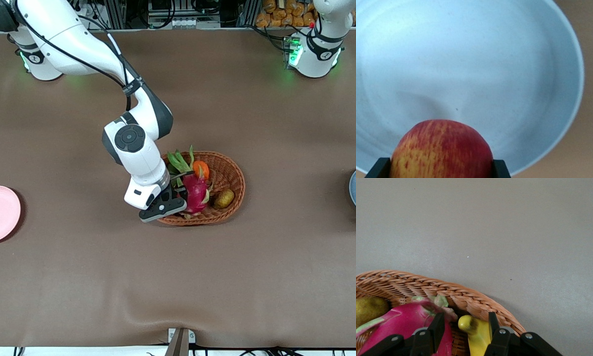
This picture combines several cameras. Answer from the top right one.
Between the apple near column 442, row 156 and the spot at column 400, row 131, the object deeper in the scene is the spot at column 400, row 131.
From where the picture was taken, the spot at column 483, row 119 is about 20.7 cm away.
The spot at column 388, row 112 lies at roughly 19.7 cm from the camera.
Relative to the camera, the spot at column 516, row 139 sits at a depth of 21.3 cm.
